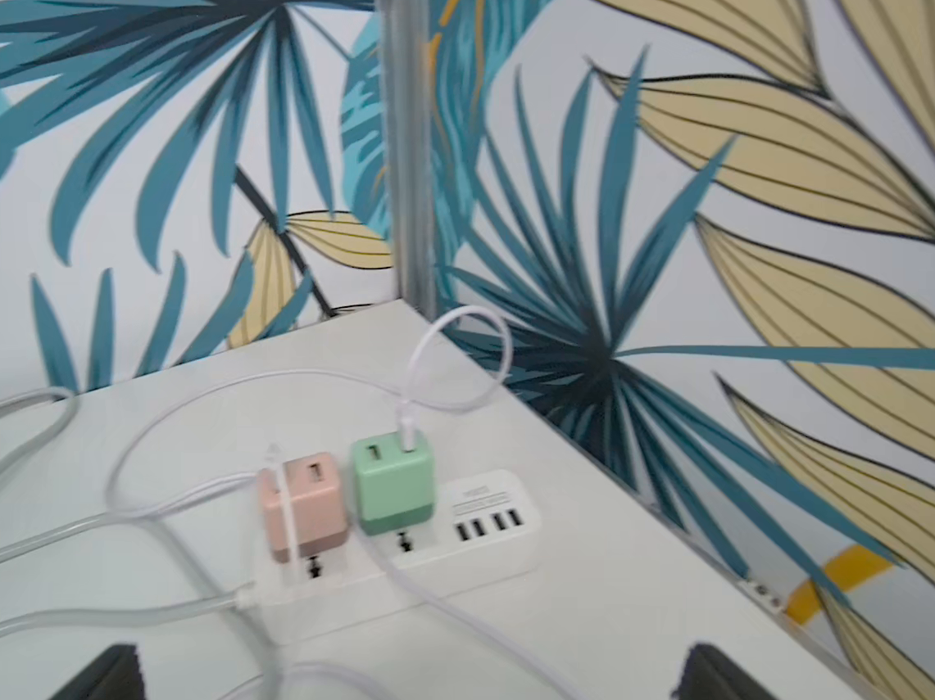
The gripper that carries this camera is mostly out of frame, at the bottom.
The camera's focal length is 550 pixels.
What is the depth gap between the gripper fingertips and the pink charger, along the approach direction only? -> 16.0cm.
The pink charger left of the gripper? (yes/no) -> Yes.
